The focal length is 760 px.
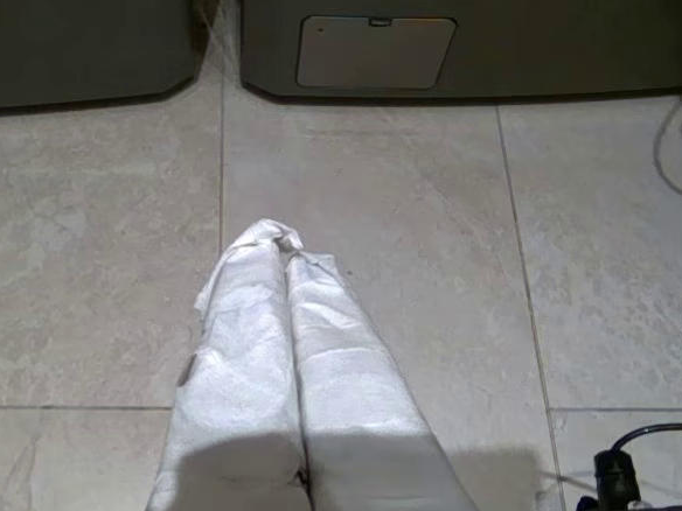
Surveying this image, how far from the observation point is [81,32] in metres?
0.811

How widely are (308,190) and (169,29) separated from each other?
243mm

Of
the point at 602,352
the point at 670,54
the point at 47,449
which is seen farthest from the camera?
the point at 670,54

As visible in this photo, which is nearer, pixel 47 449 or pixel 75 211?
pixel 47 449

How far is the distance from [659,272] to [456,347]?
0.252 metres

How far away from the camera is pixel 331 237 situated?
0.885 m

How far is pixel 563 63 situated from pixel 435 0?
7.82 inches

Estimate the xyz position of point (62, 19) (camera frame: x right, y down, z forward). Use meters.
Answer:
(-0.298, -0.255, 0.789)

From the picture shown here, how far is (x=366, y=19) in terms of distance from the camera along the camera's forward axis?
0.839m

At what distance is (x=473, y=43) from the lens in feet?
2.915

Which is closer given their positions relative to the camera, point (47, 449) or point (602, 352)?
point (47, 449)

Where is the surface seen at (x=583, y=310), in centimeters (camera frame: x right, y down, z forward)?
(25.9, 6.1, 87.6)

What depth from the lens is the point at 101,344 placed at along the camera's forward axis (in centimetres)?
79.2

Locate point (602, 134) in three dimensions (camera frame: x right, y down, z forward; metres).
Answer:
(0.310, -0.145, 0.994)

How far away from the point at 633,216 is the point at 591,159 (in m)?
0.086

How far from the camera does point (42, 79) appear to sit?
865 mm

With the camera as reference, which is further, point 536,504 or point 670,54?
point 670,54

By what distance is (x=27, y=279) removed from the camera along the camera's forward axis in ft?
2.676

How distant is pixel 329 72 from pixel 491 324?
0.343m

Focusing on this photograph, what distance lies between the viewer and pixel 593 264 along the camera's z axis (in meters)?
0.906

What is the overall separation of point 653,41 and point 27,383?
790 millimetres

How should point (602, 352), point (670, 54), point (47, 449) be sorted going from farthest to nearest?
1. point (670, 54)
2. point (602, 352)
3. point (47, 449)

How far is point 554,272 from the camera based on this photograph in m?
0.896
